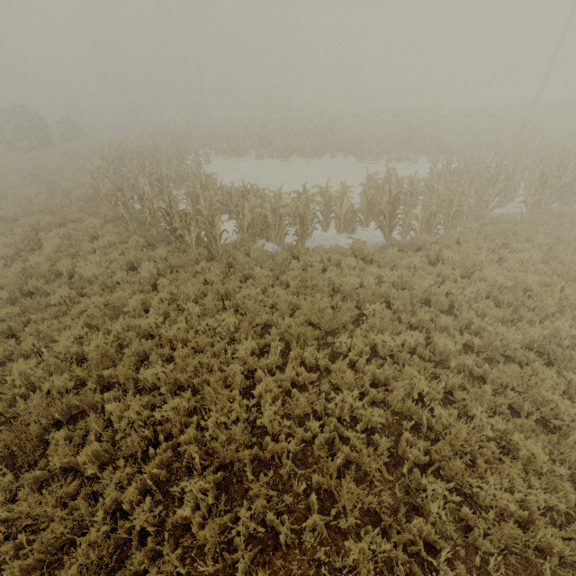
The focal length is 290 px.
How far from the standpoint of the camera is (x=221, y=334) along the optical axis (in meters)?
6.64

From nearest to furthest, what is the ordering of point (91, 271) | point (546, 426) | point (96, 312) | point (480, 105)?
point (546, 426)
point (96, 312)
point (91, 271)
point (480, 105)

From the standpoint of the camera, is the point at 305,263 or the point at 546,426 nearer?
the point at 546,426

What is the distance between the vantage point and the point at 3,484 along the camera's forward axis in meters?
4.18

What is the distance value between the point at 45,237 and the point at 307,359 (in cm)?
1222

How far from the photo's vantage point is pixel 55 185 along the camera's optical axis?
1507cm

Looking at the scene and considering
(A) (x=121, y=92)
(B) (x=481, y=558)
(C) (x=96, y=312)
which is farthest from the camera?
(A) (x=121, y=92)

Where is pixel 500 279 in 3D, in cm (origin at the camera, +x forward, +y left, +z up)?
(717, -530, 21)

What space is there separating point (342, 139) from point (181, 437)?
25545mm

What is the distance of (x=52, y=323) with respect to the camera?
7.10 meters

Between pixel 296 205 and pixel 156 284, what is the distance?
5954 millimetres

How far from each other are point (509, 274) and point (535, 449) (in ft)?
15.7

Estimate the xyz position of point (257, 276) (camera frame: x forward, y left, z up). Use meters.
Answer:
(8.38, 0.88, 0.33)

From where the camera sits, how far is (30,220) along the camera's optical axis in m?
12.0

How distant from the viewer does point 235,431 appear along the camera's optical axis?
179 inches

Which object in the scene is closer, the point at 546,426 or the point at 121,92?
the point at 546,426

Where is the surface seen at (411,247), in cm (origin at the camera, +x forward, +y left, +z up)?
(916, -394, 130)

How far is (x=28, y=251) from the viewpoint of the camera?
10.4 m

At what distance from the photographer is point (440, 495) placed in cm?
387

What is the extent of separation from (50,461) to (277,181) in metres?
17.3

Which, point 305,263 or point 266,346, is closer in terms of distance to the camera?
point 266,346

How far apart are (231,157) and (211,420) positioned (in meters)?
21.8

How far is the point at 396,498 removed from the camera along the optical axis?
415 centimetres
